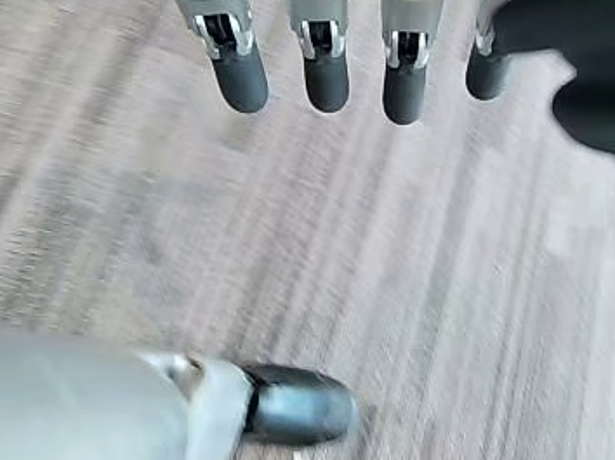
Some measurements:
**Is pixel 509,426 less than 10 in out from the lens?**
no

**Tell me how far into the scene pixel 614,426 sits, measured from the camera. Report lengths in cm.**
Estimated at 61.1 cm.

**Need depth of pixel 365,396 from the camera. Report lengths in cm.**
Close to 54.8 cm.

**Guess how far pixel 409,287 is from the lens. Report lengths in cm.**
Approximately 56.6 cm.

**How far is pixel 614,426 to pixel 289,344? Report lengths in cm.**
Roughly 40.8 cm in a straight line.

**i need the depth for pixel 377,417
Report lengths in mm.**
About 549 mm.

